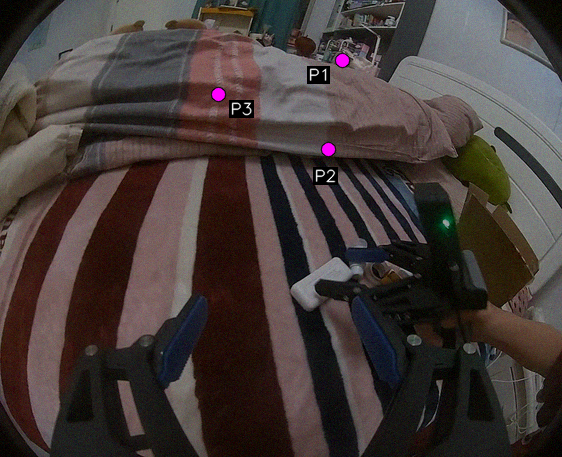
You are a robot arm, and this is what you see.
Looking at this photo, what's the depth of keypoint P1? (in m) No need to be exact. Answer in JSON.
{"value_m": 1.12}
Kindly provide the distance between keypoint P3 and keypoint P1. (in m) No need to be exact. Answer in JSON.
{"value_m": 1.39}
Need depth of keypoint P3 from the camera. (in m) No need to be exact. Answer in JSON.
{"value_m": 0.33}
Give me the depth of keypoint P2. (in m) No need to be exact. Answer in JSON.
{"value_m": 0.45}
